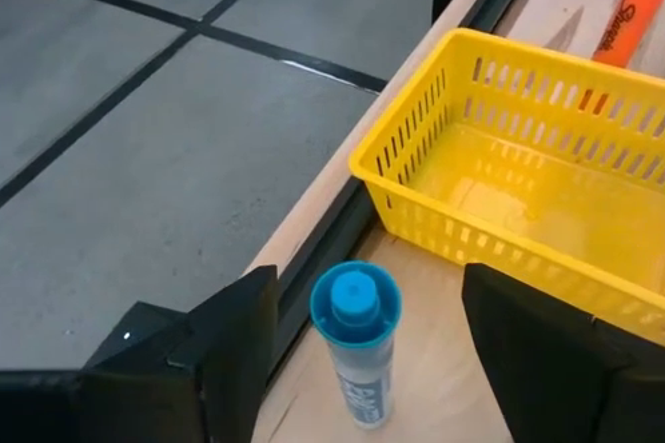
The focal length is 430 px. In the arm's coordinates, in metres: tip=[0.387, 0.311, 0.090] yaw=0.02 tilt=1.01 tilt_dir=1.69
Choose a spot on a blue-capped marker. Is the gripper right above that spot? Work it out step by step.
Blue-capped marker: at (354, 340)
Spot straight below the gripper: (395, 388)
Gap right in the image ≈ -0.003 m
Gap up in the image ≈ -0.020 m (measured parallel to the ground, though from here the point appears above the landing spot)
Image right, in the arm's axes = (cos(yaw), sin(yaw)) = (cos(0.02), sin(0.02)) = (1.000, 0.020)
Image up, in the arm's axes = (-sin(yaw), cos(yaw)) = (-0.020, 1.000)
Move = gap right × image right + gap up × image up = -0.003 × (1.000, 0.020) + (-0.020) × (-0.020, 1.000) = (-0.003, -0.020) m
Goal = tip + move = (0.387, 0.311) + (-0.003, -0.020) = (0.384, 0.291) m
Length of the move = √((-0.003)² + (-0.020)²) = 0.02022 m
Lined up (within 0.02 m)? 0.02022 ≥ 0.02, so no
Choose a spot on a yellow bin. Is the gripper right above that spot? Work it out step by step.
Yellow bin: at (546, 186)
Spot straight below the gripper: (395, 388)
Gap right in the image ≈ 0.089 m
Gap up in the image ≈ 0.098 m
Image right, in the arm's axes = (cos(yaw), sin(yaw)) = (cos(0.02), sin(0.02)) = (1.000, 0.020)
Image up, in the arm's axes = (-sin(yaw), cos(yaw)) = (-0.020, 1.000)
Move = gap right × image right + gap up × image up = 0.089 × (1.000, 0.020) + 0.098 × (-0.020, 1.000) = (0.087, 0.100) m
Goal = tip + move = (0.387, 0.311) + (0.087, 0.100) = (0.474, 0.411) m
Length of the move = √(0.087² + 0.100²) = 0.133 m
Lined up (within 0.02 m)? 0.133 ≥ 0.02, so no
